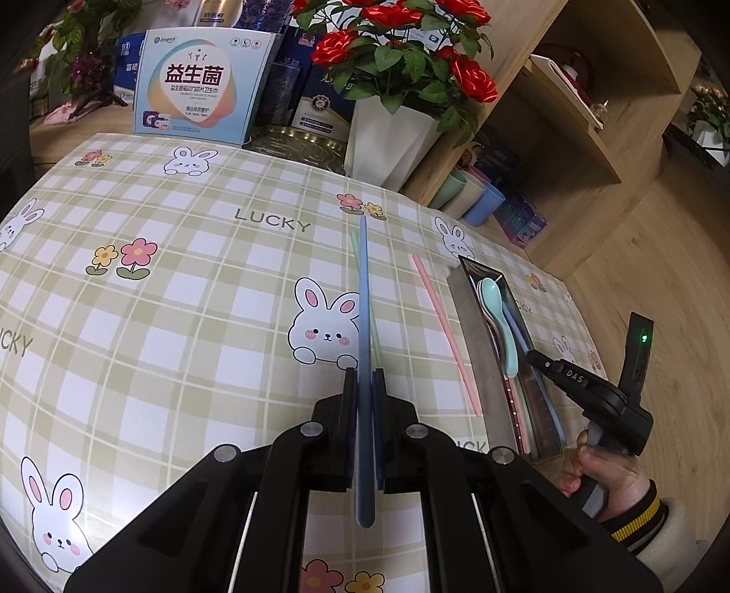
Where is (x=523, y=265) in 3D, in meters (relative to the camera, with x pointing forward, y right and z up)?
(0.574, 0.372, 0.087)

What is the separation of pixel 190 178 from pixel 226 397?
29.4cm

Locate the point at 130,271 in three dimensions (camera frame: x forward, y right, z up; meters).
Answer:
(0.193, -0.215, 0.030)

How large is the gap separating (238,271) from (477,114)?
41.0cm

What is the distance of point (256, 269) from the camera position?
0.259 metres

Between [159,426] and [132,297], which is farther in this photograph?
[132,297]

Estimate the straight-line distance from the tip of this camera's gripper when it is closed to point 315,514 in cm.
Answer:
11.8

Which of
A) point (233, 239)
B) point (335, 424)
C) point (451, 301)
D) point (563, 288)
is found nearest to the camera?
point (335, 424)

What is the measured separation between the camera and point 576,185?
1.768 feet

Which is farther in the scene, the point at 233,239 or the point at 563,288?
the point at 563,288

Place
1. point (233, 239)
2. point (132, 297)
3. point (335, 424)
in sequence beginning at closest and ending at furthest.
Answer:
point (335, 424) < point (132, 297) < point (233, 239)

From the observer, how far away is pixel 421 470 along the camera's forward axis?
0.210ft

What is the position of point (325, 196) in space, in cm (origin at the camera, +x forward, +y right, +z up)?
(38.8, -5.4, 15.5)

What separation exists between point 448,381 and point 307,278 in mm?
179

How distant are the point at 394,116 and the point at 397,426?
42.6cm

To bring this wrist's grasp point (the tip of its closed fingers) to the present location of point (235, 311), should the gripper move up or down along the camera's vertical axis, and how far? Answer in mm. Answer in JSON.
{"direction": "up", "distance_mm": 28}

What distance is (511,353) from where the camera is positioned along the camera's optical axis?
11.69 inches

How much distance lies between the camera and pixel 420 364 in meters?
0.272

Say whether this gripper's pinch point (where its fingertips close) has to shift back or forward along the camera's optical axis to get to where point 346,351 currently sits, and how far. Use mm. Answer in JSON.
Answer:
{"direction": "forward", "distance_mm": 115}

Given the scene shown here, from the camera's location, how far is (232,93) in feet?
1.168

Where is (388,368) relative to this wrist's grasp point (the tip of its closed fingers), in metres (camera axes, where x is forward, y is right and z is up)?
(0.124, 0.024, -0.026)

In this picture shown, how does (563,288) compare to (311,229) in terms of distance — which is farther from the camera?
(563,288)

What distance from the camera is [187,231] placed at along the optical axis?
247 mm

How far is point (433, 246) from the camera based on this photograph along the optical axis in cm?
42.7

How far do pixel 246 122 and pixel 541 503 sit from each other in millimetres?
591

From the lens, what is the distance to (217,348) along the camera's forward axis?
0.647 feet

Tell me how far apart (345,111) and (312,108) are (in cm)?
8.1
